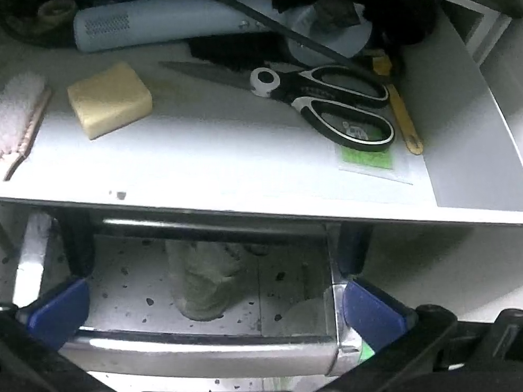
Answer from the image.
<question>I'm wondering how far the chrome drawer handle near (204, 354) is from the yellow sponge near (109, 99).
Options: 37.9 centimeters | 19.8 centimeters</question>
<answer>19.8 centimeters</answer>
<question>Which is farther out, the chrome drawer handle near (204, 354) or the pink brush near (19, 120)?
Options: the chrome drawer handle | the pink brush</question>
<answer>the pink brush</answer>
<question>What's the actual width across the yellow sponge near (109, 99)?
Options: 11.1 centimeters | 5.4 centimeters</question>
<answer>5.4 centimeters</answer>
